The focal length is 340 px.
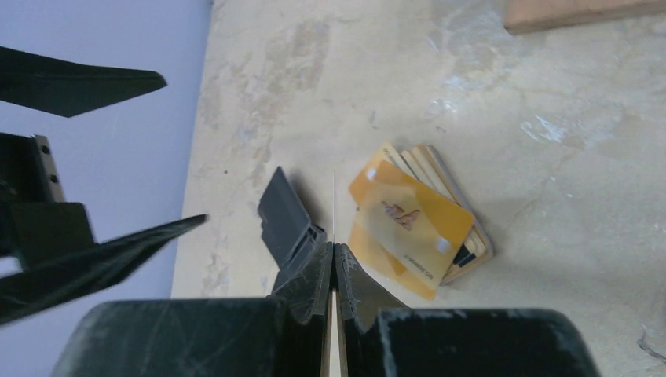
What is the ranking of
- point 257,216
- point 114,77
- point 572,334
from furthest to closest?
point 257,216, point 114,77, point 572,334

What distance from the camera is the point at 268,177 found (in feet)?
1.38

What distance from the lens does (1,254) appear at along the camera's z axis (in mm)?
179

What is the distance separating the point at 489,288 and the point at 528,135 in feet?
0.31

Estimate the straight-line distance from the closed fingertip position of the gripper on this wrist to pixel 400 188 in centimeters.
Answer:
10.5

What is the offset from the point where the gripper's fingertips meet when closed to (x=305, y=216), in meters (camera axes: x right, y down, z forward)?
(-0.029, -0.005, 0.172)

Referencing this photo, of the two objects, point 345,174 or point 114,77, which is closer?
point 114,77

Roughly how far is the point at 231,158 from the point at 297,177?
18.1cm

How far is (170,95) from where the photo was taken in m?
0.69

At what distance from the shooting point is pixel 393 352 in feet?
0.10

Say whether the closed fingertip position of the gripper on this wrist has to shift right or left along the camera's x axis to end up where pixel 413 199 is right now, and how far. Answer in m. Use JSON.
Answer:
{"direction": "right", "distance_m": 0.052}

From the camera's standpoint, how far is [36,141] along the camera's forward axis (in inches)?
8.49

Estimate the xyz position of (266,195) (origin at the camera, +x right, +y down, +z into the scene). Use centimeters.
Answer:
(-8.1, 0.2, 37.8)

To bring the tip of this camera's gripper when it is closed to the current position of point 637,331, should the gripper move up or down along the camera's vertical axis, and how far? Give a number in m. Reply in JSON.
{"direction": "down", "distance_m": 0.037}

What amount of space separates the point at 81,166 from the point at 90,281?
54.7 cm

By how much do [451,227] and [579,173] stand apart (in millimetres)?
72

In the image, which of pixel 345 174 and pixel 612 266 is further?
pixel 345 174

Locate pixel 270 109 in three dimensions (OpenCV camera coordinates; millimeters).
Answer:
(-88, -106, 434)

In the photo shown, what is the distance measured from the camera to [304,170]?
364 mm

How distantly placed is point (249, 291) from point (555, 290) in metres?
0.34

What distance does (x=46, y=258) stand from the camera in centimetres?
18.8

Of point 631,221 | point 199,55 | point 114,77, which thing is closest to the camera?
point 631,221

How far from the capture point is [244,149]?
478 millimetres

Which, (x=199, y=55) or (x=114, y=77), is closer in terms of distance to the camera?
(x=114, y=77)

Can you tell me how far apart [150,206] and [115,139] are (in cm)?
14.4

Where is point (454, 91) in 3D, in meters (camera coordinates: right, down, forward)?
(0.081, -0.071, 0.238)

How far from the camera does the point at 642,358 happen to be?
6.00 inches
